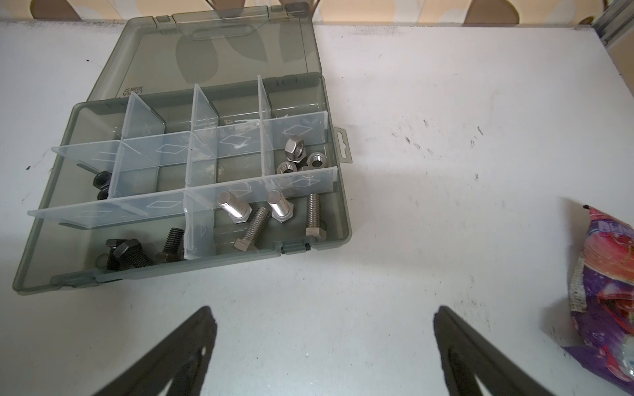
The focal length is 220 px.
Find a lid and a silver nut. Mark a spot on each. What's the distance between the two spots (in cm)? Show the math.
Lid: pixel (208, 48), depth ~ 37.0 cm
Silver nut: pixel (285, 165), depth ~ 27.0 cm
Offset across the image ~ 24.3 cm
Depth offset = 37.0 - 27.0 = 10.0 cm
Total distance = sqrt(offset across the image**2 + depth offset**2) = sqrt(24.3**2 + 10.0**2) = 26.3 cm
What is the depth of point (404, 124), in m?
0.304
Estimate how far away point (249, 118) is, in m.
0.311
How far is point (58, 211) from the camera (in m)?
0.207
